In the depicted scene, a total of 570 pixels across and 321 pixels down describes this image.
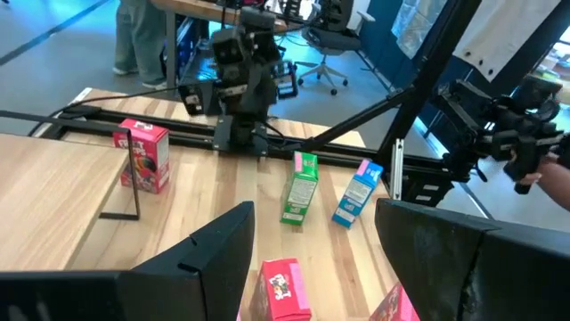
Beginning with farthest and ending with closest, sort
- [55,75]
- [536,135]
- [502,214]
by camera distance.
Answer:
[502,214] > [55,75] > [536,135]

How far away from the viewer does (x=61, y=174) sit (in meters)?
0.334

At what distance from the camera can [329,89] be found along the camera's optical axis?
3711mm

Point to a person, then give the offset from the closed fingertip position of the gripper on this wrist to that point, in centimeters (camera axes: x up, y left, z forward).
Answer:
(146,32), offset (105.6, 112.2, 214.0)

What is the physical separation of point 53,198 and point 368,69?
16.691 ft

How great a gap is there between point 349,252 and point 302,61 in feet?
11.984

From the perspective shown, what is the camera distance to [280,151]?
707 millimetres

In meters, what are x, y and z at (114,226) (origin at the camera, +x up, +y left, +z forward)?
(-0.101, 0.281, 0.464)

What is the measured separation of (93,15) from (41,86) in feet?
6.534

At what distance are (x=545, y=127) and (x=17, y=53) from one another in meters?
3.517

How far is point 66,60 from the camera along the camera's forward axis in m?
2.572

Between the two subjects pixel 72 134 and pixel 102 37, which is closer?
pixel 72 134

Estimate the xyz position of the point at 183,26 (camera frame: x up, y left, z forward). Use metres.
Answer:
(1.154, 0.869, 2.396)

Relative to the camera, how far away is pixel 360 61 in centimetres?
515.1

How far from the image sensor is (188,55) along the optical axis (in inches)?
111.40

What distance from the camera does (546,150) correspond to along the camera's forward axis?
0.574 metres

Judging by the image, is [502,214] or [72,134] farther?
[502,214]

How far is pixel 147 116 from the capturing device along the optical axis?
68.3 cm
